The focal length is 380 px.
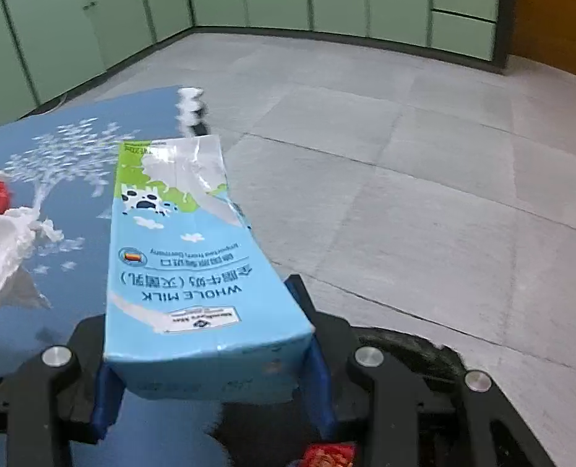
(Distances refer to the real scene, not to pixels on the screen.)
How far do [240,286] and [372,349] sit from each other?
0.121 feet

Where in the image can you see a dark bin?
(417, 351)

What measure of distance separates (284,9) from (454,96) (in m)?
1.196

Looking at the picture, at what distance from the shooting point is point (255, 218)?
1.027m

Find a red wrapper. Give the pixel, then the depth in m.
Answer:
(327, 466), 0.499 m

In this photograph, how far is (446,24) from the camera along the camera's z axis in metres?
1.673

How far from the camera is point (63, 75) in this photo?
5.283ft

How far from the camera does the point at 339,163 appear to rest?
3.911 ft

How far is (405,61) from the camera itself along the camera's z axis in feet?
5.943

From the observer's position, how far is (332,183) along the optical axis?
1.123m

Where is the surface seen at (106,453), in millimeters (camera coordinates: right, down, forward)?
(-92, 126, 167)

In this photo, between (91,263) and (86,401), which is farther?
(91,263)

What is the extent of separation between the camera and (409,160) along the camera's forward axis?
3.907 feet

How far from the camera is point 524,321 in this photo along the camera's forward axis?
2.473 ft

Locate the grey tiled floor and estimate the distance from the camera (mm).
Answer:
(398,172), 1145 mm

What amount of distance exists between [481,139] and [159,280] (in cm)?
144.9

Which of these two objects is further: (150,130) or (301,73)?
(301,73)

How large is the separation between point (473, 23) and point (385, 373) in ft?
6.925

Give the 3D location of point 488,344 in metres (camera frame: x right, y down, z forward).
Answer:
(0.449, 0.250, 0.727)

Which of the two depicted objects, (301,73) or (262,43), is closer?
(301,73)

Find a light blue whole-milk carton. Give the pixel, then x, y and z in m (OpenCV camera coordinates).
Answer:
[188, 259], at (-0.027, 0.007, 0.101)
